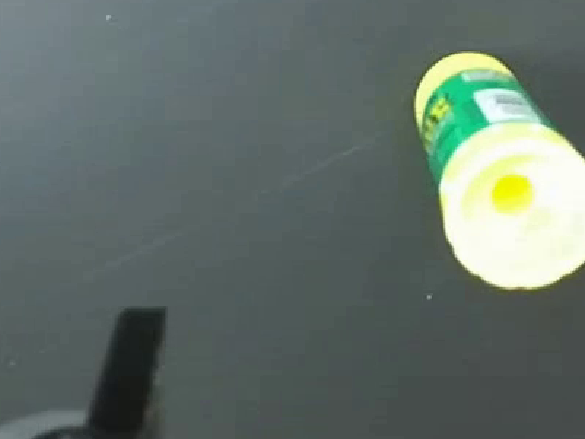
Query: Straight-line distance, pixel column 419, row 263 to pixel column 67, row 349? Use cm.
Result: 11.9
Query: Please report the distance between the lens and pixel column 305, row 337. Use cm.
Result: 34.8
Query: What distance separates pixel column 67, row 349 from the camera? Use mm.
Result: 353
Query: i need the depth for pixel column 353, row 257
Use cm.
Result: 33.8
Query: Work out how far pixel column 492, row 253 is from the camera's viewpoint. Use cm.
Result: 21.6
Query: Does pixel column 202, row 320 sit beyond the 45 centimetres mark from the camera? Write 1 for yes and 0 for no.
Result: 0
